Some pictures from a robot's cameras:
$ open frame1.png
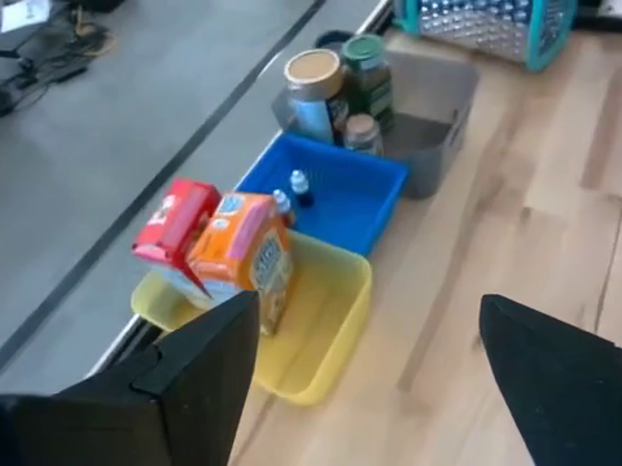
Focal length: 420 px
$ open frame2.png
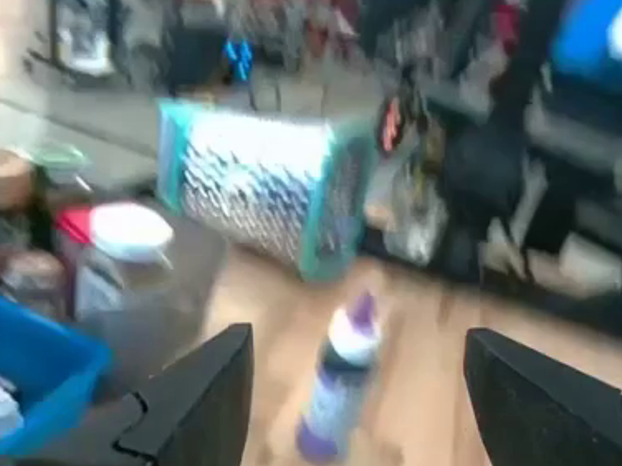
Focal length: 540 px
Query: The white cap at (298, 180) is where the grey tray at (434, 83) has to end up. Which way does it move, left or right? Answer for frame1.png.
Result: Left.
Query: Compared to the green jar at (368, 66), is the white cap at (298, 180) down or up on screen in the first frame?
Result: Down.
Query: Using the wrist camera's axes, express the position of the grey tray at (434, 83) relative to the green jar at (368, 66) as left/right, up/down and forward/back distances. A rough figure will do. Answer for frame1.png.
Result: Right 8 centimetres; down 0 centimetres; forward 4 centimetres.
